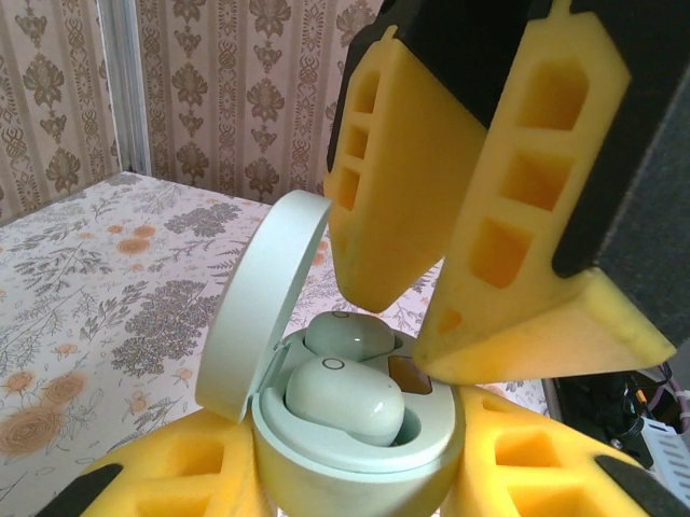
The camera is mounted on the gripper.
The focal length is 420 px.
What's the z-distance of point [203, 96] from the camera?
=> 733 mm
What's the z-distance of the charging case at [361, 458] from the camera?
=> 62 mm
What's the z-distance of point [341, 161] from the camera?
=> 110 mm
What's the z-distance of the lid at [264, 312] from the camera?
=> 61 mm
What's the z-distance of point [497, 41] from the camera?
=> 101 mm
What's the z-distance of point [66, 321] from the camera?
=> 428 mm
